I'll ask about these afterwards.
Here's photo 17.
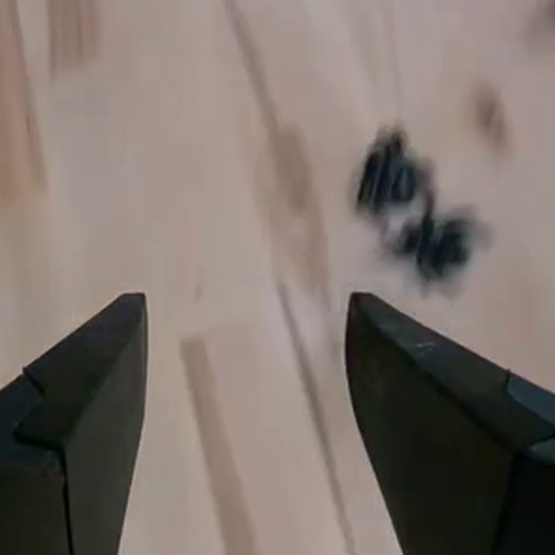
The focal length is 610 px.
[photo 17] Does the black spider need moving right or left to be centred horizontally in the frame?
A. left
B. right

A.

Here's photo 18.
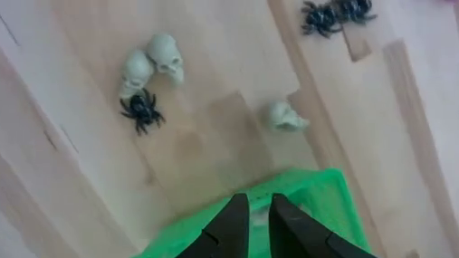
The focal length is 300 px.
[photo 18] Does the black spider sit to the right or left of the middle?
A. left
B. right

A.

